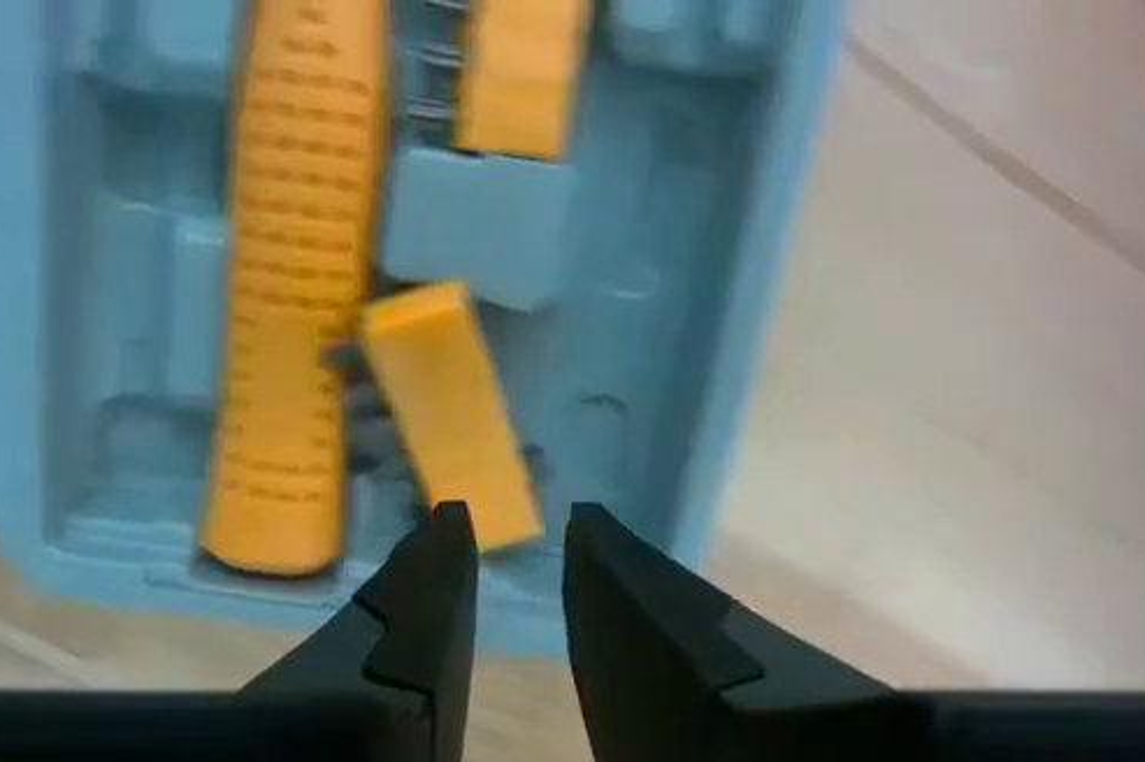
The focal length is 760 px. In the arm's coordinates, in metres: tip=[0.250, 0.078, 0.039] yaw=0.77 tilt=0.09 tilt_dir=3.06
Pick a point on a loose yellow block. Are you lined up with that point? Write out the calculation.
Loose yellow block: pixel (451, 417)
Going straight down, the gripper lands at: (537, 478)
Offset right in the picture ~ -0.015 m
Offset up in the picture ~ 0.013 m
Picture right, in the arm's axes = (cos(yaw), sin(yaw)) = (cos(0.77), sin(0.77)) = (0.718, 0.696)
Picture up, in the arm's axes = (-sin(yaw), cos(yaw)) = (-0.696, 0.718)
Move = offset right * picture right + offset up * picture up = -0.015 * (0.718, 0.696) + 0.013 * (-0.696, 0.718) = (-0.020, -0.001) m
Target = tip + move = (0.250, 0.078) + (-0.020, -0.001) = (0.230, 0.077) m
Distance to move = sqrt((-0.020)**2 + (-0.001)**2) = 0.02002 m
Lined up (within 0.02 m)? 0.02002 >= 0.02, so no
